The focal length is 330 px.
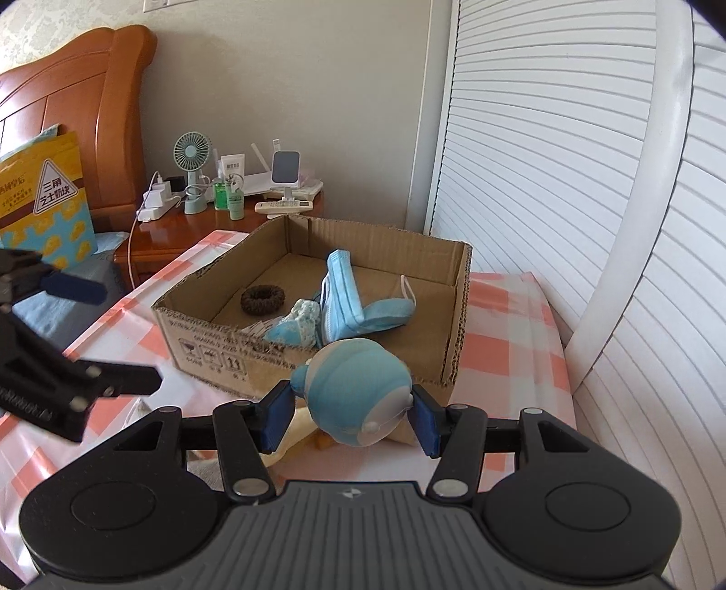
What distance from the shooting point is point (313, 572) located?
3.9cm

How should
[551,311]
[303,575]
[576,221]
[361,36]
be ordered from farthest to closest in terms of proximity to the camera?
[361,36]
[551,311]
[576,221]
[303,575]

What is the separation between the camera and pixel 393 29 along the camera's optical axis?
2.233ft

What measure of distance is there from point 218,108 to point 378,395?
0.98 m

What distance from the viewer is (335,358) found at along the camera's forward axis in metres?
0.12

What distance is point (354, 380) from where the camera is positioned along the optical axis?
0.12 m

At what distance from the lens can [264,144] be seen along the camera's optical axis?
86.6 cm

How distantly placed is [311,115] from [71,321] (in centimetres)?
78.5

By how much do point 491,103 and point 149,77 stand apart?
35.99 inches

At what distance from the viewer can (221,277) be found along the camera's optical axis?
13.58 inches

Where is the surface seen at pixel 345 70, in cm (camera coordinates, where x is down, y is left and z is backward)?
(-66.8, 3.2, -75.4)

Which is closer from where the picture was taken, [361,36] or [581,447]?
[581,447]

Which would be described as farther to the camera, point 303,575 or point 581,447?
point 581,447

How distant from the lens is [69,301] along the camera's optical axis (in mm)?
505

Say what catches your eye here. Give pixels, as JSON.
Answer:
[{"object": "bed headboard", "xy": [91, 113]}, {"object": "box", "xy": [317, 344]}]

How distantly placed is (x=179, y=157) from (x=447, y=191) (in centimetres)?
70.3

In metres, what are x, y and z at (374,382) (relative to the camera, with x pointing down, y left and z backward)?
(0.023, -0.006, -0.118)

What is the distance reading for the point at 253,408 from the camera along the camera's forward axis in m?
0.10
